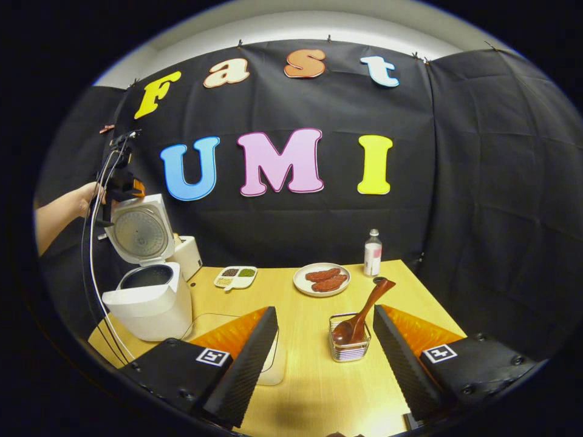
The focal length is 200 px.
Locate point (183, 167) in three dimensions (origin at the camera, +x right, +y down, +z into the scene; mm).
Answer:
(-511, -262, 773)

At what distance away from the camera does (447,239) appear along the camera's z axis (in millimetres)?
731

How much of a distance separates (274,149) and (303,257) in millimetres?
561

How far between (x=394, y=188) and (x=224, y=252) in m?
0.881

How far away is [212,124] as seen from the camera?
73.7cm

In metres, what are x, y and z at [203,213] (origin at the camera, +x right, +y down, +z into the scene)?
(-0.411, -0.028, 0.835)

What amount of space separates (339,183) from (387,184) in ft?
0.785

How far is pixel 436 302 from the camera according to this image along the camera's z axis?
0.406 m

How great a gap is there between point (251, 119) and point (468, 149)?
1023 mm

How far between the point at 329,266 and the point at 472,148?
0.917 meters

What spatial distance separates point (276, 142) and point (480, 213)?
38.34 inches

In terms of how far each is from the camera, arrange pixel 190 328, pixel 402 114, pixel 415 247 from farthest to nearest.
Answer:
1. pixel 415 247
2. pixel 402 114
3. pixel 190 328

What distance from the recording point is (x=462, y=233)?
2.111ft

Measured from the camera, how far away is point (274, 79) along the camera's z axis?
2.292 ft

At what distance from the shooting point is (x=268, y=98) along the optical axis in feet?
2.373

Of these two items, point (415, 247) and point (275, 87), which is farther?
point (415, 247)

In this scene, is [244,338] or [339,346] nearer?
[244,338]

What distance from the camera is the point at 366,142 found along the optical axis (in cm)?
77.2

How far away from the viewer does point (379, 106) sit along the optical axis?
2.396ft

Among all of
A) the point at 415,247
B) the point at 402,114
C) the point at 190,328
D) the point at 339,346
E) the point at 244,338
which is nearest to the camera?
the point at 244,338

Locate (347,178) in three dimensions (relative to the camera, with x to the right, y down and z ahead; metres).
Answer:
(0.238, -0.199, 0.810)

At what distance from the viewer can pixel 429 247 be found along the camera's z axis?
84.9 cm

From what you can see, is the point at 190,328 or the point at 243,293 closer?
the point at 190,328
